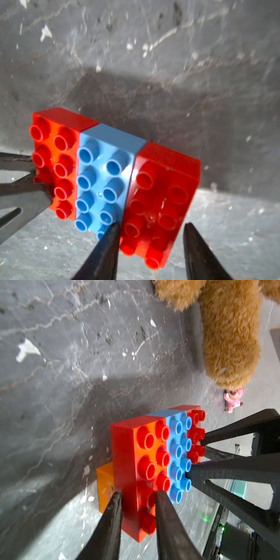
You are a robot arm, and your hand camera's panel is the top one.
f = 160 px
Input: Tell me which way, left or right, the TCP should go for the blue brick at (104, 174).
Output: left
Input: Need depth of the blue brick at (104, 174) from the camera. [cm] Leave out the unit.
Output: 8.6
